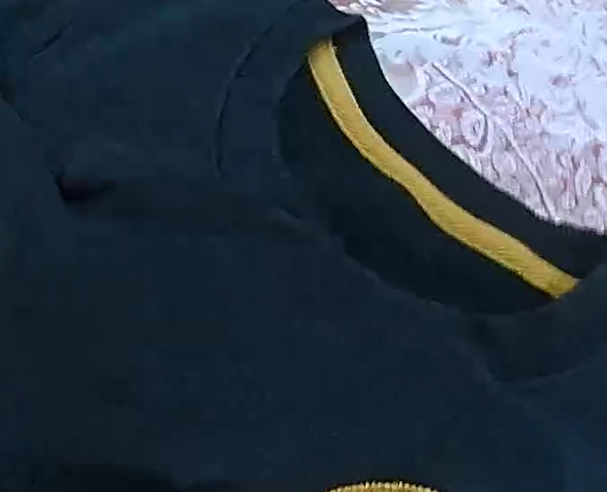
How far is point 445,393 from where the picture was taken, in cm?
Close to 13.0 centimetres.
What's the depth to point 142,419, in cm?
It's roughly 11.5 centimetres from the lens.
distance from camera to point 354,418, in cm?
12.4 centimetres, roughly.
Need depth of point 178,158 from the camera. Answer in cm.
About 15.4 centimetres from the camera.
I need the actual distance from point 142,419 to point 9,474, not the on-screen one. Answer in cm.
Estimated: 3.7 centimetres.
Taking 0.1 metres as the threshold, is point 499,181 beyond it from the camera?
Yes.
